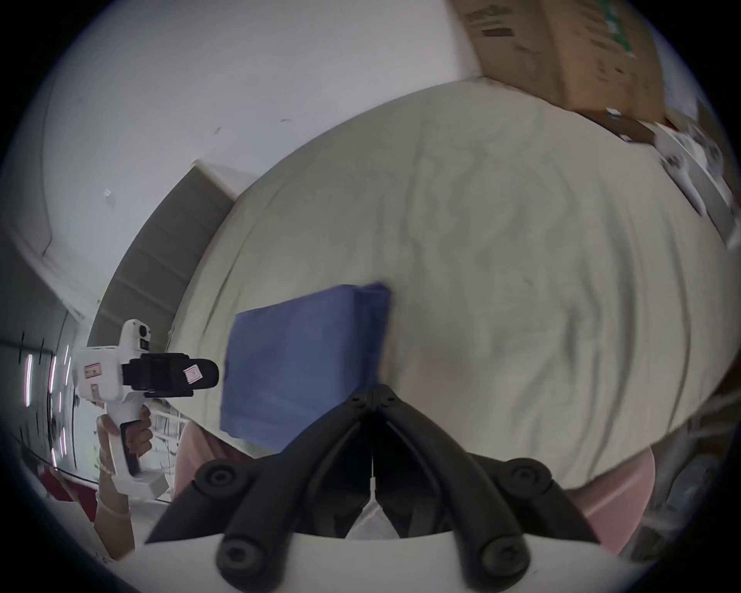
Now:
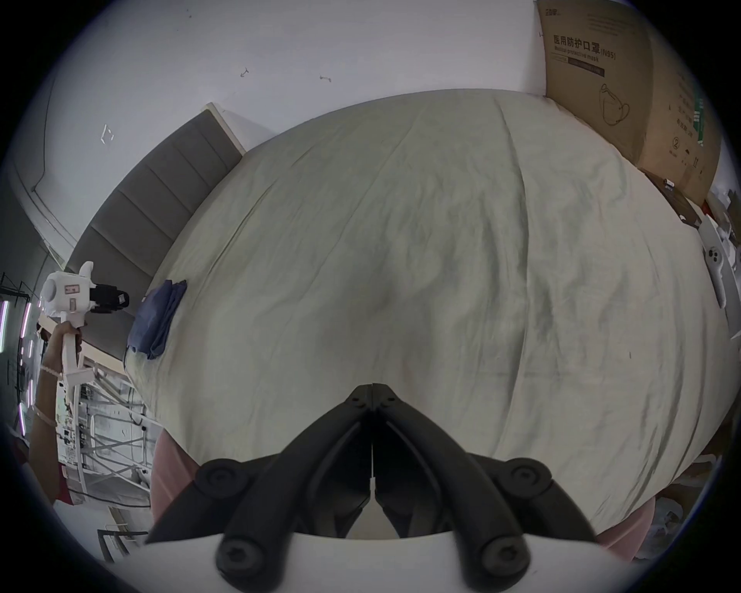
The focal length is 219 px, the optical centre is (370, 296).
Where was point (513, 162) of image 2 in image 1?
[417, 152]
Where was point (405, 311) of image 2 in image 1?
[319, 289]
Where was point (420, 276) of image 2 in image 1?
[329, 264]
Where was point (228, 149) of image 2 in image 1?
[222, 198]
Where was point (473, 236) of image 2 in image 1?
[367, 226]
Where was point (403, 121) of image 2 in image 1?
[345, 144]
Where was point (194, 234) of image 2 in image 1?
[204, 274]
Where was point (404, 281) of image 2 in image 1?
[320, 270]
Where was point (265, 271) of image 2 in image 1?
[249, 287]
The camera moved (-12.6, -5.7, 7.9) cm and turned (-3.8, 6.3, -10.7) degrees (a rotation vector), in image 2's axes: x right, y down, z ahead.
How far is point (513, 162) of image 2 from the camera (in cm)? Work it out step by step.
Match in image 1: (417, 152)
Lens distortion: too large to triangulate
Estimated depth ≈ 25.6 cm
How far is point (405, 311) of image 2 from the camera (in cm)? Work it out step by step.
Match in image 1: (319, 289)
Lens distortion: small
With the camera's turn undone = (319, 289) rotated by (3.8, -6.3, 10.7) degrees = (296, 262)
Parallax in x = 296 - 405 = -109 px
Pixels from centre = 296 - 370 = -74 px
Depth = (focal length * move right - pixels from centre * move ahead) / parallax = (219 * (-12.6) - (-74) * 7.9) / (-109) = (-2759.4 - (-584.6)) / (-109) = -2174.8 / (-109) = 20.0 cm
